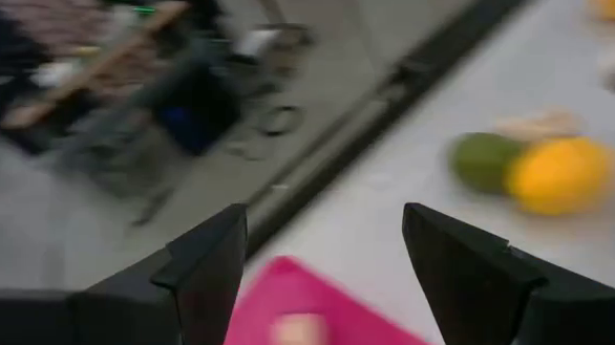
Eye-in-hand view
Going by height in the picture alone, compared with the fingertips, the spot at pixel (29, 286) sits lower.
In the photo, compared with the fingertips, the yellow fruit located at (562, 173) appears higher.
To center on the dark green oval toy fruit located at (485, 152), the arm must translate right.
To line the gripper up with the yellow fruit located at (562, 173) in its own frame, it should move 17.6 cm right and 3.0 cm down.
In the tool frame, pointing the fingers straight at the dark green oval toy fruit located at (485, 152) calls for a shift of 14.6 cm right and 3.0 cm down.
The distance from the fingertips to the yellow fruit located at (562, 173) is 21.7 cm.
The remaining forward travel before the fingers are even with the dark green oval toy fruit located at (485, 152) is 16.8 cm.
